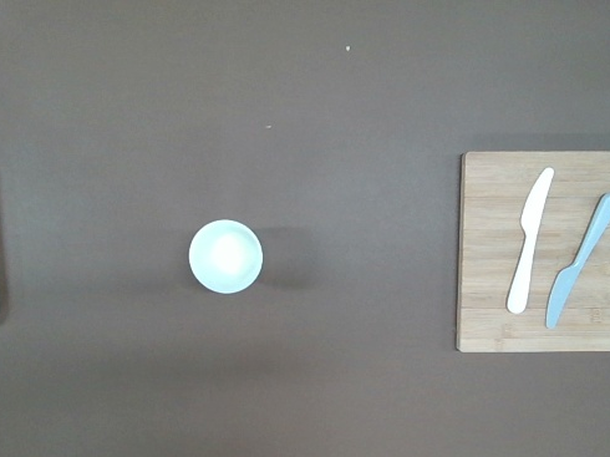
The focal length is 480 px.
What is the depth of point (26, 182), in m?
0.567
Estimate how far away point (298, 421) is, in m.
0.606
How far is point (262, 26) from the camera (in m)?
0.545
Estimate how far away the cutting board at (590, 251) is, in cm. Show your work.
Physical size ≈ 23.5 cm
Edges: (590, 152), (590, 350)
Size in pixels = 350 − 152 = 198 px
Distance from the camera = focal length × physical size ÷ size in pixels = 480 × 23.5 ÷ 198 = 57.0 cm
